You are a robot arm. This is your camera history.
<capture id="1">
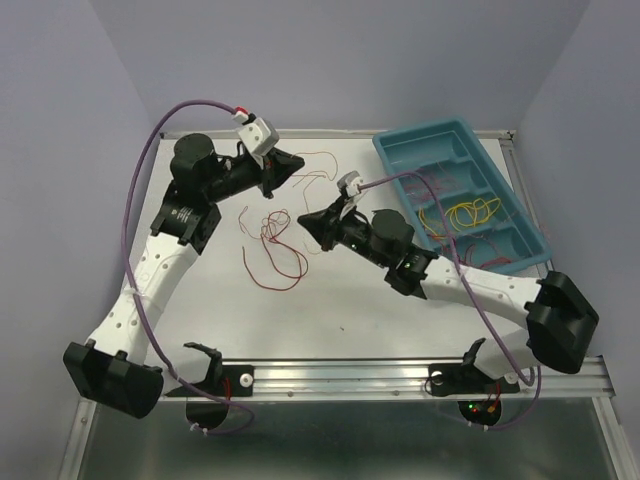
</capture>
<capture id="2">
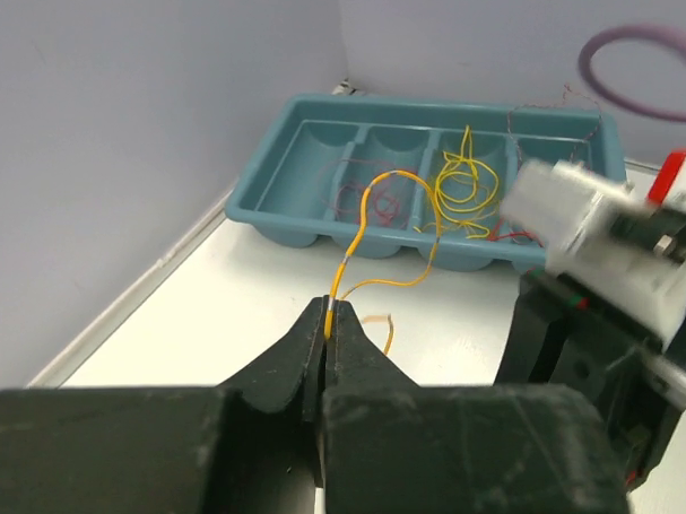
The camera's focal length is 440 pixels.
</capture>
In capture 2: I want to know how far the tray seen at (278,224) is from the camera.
Around 58.5 centimetres.
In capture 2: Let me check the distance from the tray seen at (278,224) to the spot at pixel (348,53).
Around 50.9 centimetres.
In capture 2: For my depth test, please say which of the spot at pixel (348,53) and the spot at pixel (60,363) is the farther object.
The spot at pixel (348,53).
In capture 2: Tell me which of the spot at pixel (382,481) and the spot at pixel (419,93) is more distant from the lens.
The spot at pixel (419,93).
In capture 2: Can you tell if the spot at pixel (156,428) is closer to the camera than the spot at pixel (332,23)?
Yes.
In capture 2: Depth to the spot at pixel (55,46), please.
Around 46.5 centimetres.
